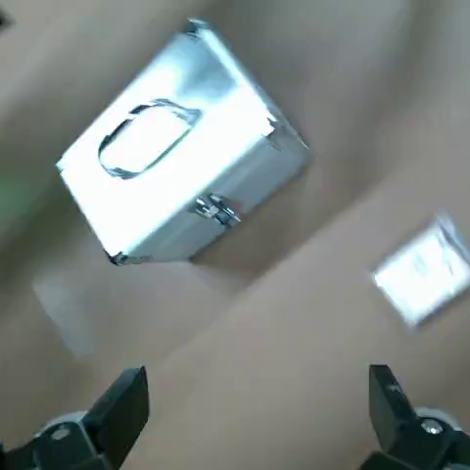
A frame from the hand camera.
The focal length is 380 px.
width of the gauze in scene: 11.6cm
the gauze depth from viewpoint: 45.9cm
